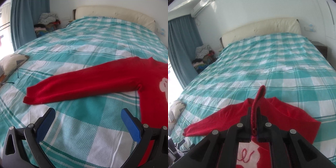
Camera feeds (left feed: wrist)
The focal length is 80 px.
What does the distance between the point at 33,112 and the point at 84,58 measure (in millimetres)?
287

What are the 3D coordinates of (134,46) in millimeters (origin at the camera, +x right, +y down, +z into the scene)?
(360, -274, 440)

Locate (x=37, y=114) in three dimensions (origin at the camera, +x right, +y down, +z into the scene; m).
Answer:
(-0.122, 0.079, 0.173)

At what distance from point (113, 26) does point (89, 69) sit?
1.239m

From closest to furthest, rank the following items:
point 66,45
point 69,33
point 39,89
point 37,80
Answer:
point 39,89 → point 37,80 → point 66,45 → point 69,33

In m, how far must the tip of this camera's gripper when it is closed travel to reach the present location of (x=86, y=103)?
0.066

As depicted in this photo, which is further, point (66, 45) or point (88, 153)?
point (66, 45)

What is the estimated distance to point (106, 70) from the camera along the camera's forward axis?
26.4cm

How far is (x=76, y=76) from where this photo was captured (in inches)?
10.10

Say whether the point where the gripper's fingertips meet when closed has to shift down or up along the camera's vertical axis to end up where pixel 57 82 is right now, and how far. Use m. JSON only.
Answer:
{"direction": "up", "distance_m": 0.042}

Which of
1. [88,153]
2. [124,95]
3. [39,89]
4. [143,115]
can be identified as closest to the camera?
[88,153]

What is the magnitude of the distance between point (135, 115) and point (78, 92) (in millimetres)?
162

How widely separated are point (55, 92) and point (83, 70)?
0.119 m

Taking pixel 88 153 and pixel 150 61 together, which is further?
pixel 150 61

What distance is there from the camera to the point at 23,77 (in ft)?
0.960

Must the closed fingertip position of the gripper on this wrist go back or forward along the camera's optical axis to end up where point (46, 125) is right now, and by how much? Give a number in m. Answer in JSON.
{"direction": "back", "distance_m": 0.053}

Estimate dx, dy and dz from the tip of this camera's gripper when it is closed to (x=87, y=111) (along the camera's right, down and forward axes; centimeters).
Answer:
(0.1, 2.5, 5.0)

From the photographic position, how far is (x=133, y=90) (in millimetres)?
210

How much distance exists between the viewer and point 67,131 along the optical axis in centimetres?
14.5

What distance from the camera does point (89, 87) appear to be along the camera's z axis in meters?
0.220

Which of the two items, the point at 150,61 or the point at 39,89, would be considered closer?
the point at 39,89

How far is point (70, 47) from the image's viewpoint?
0.445m

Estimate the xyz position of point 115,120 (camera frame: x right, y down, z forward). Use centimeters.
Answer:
(6.9, 8.1, 15.5)

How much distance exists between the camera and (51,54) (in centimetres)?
41.5

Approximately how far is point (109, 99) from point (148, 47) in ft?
2.208

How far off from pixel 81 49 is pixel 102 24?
1.105 metres

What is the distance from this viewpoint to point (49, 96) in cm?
21.2
